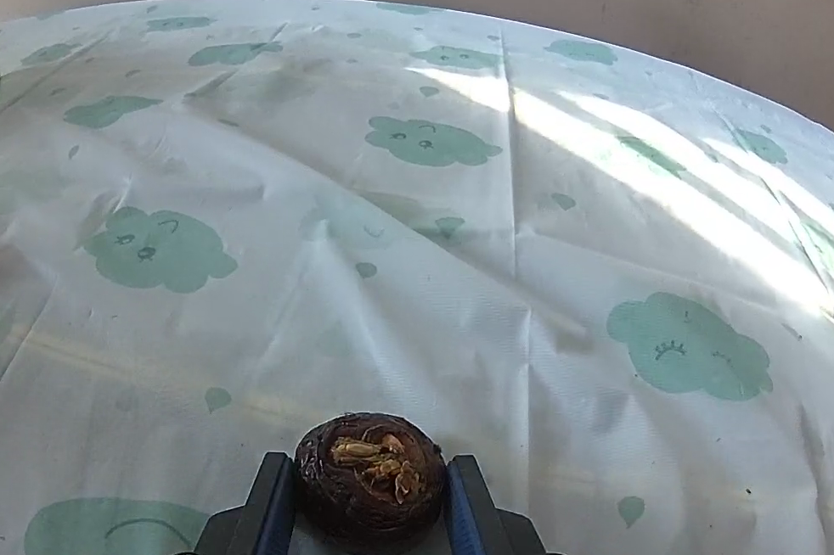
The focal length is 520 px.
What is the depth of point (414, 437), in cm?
11.6
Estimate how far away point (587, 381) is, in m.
0.148
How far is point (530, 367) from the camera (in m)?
0.151
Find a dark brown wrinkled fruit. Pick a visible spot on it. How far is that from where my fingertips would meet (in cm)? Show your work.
Where the fingertips would meet: pixel (370, 477), depth ≈ 12.9 cm
Dark brown wrinkled fruit: pixel (371, 476), depth ≈ 10.8 cm
Forward = object depth - fingertip depth = 10.8 - 12.9 = -2.1 cm
Right of the fingertips ≈ 0.0 cm
Down from the fingertips ≈ -0.6 cm
Distance = √(forward² + right² + down²) = √((-2.1)² + 0.0² + (-0.6)²) = 2.2 cm
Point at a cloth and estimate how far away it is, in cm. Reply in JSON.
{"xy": [696, 338], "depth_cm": 16.1}
